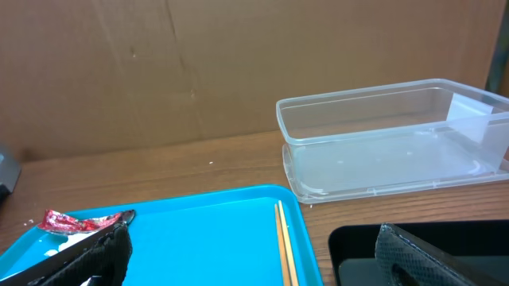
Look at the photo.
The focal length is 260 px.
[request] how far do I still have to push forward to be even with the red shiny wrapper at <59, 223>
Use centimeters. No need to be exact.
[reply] Roughly 21 centimeters.
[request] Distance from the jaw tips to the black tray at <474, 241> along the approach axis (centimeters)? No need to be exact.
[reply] About 12 centimeters.
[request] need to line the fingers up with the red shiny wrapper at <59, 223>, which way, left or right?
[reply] For the red shiny wrapper at <59, 223>, it's left.
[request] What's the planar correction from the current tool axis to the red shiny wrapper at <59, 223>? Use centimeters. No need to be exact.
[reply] Move the gripper 28 centimeters to the left and 19 centimeters down.
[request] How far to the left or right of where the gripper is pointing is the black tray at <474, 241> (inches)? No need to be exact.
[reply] That's 9 inches to the right.
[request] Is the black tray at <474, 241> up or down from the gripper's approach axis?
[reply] For pointing at the black tray at <474, 241>, the required vertical shift in the end effector's frame is down.
